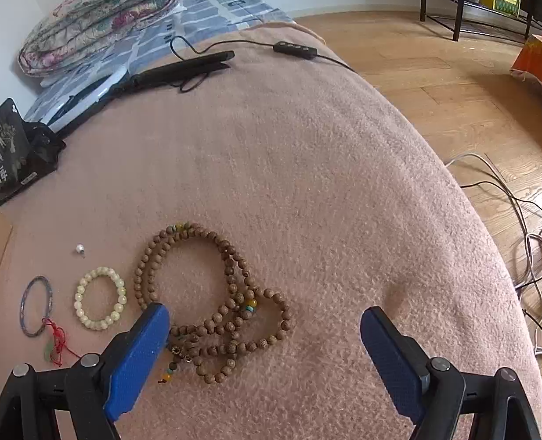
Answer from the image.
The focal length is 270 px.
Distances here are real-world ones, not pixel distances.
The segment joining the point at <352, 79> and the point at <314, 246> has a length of 24.2 centimeters.
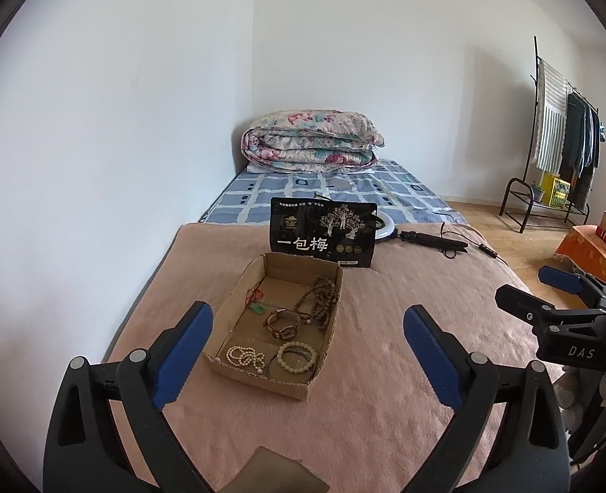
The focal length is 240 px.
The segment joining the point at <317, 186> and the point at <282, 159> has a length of 27.7 centimeters.
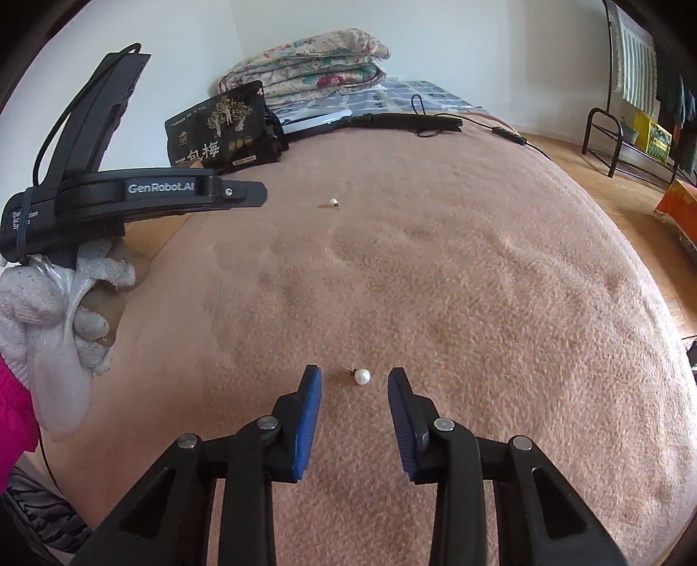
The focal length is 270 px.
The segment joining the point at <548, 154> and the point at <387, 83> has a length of 98.0 centimeters.
